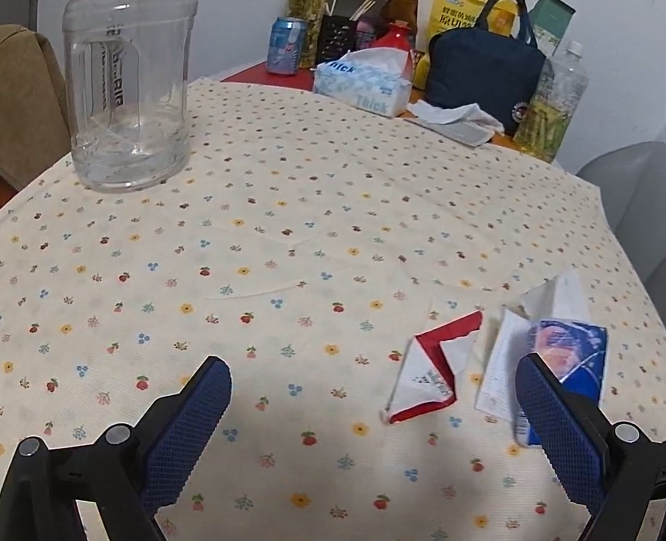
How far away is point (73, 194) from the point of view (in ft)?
0.853

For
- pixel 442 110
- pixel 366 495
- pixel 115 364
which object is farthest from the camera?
pixel 442 110

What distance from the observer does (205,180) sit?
0.995ft

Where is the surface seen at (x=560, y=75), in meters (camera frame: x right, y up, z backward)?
(0.367, 0.321, -0.448)

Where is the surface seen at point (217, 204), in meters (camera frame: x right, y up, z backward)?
(-0.094, 0.052, -0.280)

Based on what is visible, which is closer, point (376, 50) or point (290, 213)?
point (290, 213)

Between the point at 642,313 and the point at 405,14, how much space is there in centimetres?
81.9

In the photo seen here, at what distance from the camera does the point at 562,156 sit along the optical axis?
911mm

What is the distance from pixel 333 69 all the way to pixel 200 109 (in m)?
0.209

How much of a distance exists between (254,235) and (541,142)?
1.741 ft

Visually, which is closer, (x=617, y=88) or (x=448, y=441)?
(x=448, y=441)

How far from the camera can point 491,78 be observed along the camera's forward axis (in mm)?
546

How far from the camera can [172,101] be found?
0.890 feet

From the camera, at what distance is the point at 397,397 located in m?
0.181

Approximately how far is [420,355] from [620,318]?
9.03 inches

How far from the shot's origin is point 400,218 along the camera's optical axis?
0.312 metres

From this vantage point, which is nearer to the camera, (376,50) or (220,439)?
(220,439)

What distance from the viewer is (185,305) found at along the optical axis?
20.5 cm

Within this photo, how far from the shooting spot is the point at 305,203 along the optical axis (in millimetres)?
303

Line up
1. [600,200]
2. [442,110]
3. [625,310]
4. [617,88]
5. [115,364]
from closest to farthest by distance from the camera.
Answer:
[115,364] < [625,310] < [600,200] < [442,110] < [617,88]

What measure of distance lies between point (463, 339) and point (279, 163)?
0.798ft

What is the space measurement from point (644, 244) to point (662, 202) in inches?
3.70

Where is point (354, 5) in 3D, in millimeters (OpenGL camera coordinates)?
(33, 607, -671)
